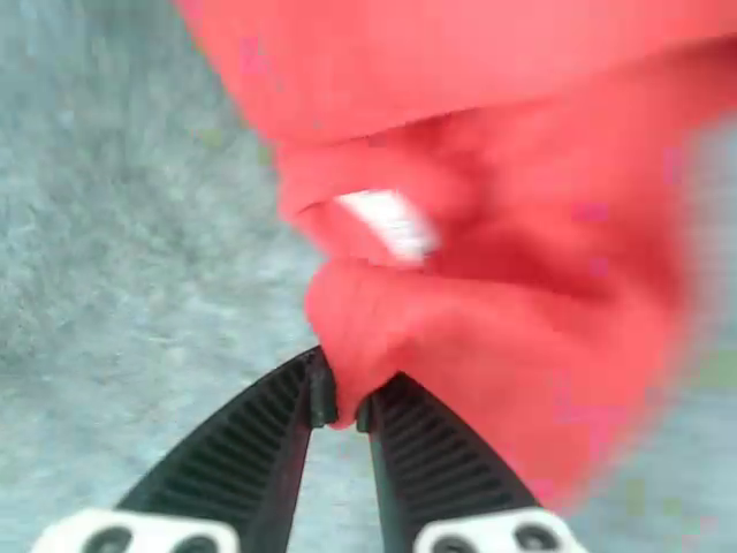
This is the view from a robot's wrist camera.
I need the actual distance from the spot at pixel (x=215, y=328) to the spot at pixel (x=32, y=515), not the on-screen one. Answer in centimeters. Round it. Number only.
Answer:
12
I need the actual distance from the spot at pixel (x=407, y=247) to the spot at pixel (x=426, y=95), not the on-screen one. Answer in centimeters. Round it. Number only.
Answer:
4
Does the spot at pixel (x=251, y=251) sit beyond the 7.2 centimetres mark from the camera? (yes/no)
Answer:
Yes.
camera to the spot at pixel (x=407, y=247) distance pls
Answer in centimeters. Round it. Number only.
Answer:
16
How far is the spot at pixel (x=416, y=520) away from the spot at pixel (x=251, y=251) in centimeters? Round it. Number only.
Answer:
12
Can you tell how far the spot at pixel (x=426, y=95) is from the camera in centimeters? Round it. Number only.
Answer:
15
